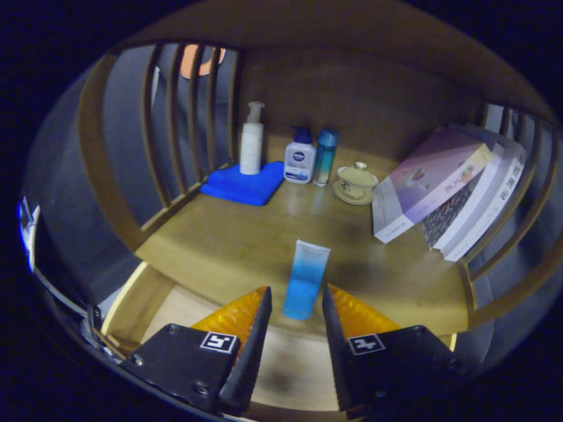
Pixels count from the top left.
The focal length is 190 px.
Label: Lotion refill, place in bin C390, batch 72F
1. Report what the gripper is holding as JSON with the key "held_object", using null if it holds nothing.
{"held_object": null}
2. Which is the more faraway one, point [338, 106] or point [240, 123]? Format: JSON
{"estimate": "point [240, 123]"}
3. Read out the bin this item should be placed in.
C390
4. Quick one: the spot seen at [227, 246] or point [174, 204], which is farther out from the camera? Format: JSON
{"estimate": "point [174, 204]"}
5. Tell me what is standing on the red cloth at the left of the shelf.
The cloth is actually blue, and a white pump bottle is standing on it.
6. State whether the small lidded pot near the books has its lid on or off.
Lid on
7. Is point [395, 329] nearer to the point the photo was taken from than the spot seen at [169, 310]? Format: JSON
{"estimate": true}
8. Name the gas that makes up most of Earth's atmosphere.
Nitrogen
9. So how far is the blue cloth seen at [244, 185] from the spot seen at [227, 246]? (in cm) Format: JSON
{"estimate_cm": 14.0}
